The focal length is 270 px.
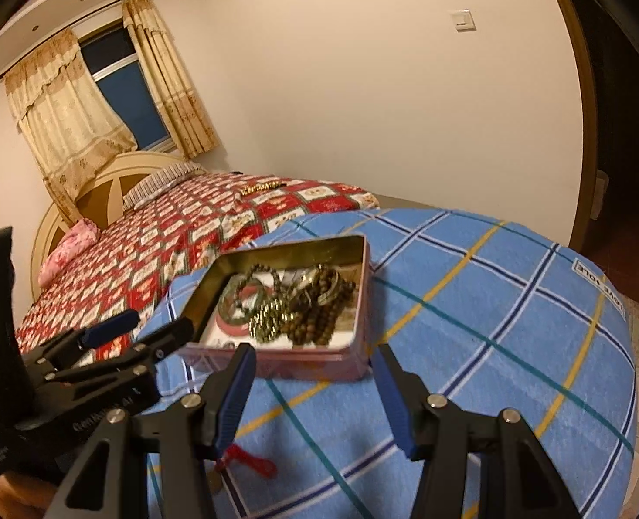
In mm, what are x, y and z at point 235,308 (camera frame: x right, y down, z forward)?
(-96, 55, 292)

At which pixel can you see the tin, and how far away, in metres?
(361, 289), 0.215 metres

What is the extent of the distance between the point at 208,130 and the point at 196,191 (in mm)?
1185

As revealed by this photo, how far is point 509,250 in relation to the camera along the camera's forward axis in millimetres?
237

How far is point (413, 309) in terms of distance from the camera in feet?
0.768

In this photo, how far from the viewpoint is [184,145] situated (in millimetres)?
1849

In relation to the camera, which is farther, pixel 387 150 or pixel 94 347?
pixel 387 150

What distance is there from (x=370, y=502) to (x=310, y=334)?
0.153m

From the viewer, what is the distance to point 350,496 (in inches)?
4.75

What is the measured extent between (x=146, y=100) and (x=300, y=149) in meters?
1.426

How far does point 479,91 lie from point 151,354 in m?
1.228

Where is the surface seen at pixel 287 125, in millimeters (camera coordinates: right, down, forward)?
(-234, -1039, 1872)

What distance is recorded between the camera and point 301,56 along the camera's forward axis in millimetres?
1315

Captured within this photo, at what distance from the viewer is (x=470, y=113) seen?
2.842 feet

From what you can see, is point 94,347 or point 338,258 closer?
point 94,347

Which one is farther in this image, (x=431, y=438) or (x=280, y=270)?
(x=280, y=270)

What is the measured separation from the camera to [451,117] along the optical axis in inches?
37.34

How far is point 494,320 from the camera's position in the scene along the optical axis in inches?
7.42
